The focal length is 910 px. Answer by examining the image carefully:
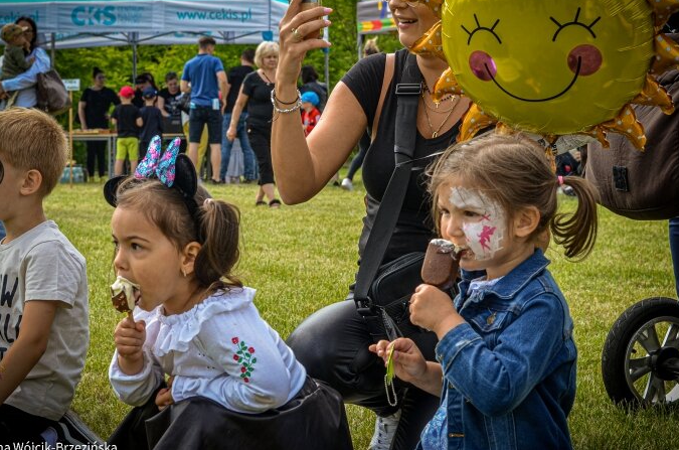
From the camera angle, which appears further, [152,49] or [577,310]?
[152,49]

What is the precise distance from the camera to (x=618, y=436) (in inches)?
135

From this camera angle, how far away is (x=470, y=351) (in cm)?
200

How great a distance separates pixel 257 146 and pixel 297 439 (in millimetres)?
9383

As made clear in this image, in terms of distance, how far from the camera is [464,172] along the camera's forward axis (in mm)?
2119

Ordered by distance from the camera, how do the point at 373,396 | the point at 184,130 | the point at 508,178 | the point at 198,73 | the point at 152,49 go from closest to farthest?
the point at 508,178, the point at 373,396, the point at 198,73, the point at 184,130, the point at 152,49

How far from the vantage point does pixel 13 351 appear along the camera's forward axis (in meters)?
2.84

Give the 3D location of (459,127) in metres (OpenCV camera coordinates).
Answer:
(0.39, -0.32, 2.95)

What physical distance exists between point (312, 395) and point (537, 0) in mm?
1199

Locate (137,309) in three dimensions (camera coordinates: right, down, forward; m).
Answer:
(-0.58, 0.24, 2.65)

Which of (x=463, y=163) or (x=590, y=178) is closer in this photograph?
(x=463, y=163)

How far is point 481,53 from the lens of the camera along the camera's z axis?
225 centimetres

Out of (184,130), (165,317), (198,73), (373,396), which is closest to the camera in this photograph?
(165,317)

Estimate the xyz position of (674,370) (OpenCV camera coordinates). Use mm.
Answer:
(1345, 585, 3667)

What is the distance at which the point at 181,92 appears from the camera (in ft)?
57.5

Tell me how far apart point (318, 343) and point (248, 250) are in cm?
492

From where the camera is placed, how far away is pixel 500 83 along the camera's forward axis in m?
2.25

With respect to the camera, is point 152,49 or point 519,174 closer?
point 519,174

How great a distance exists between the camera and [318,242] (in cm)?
820

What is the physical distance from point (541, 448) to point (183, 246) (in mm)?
1090

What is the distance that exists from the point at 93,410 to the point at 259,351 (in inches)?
59.1

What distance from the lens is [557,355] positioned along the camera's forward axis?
2.10 metres

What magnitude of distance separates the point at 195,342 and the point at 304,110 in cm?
1110
